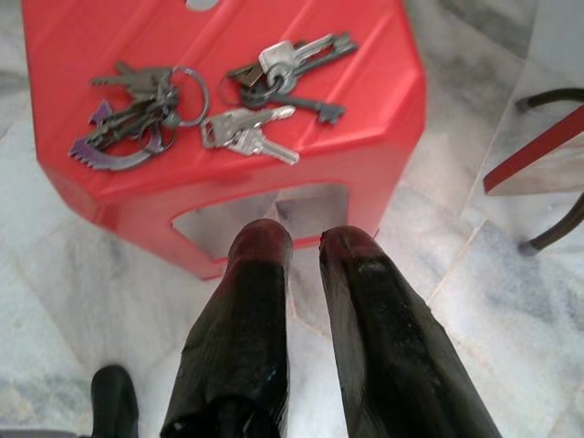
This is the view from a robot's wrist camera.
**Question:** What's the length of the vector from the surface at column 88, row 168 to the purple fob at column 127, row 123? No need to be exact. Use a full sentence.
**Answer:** The real-world distance between the surface at column 88, row 168 and the purple fob at column 127, row 123 is approximately 4 centimeters.

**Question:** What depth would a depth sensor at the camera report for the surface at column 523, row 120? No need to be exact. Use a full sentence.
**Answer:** The z-distance from the camera to the surface at column 523, row 120 is 70 centimeters.

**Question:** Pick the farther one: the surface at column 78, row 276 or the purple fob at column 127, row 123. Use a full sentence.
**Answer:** Measured from the camera, the farther of the surface at column 78, row 276 and the purple fob at column 127, row 123 is the surface at column 78, row 276.

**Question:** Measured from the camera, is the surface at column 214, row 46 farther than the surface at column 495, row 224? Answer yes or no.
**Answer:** No.

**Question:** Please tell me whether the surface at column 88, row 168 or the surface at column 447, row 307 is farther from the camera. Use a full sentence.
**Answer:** Of the surface at column 88, row 168 and the surface at column 447, row 307, the one farther from the camera is the surface at column 447, row 307.

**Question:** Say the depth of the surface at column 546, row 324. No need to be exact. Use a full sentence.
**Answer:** The surface at column 546, row 324 lies at roughly 65 centimeters from the camera.

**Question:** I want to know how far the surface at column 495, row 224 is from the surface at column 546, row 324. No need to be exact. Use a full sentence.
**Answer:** As the crow flies, the surface at column 495, row 224 to the surface at column 546, row 324 is 19 centimeters.

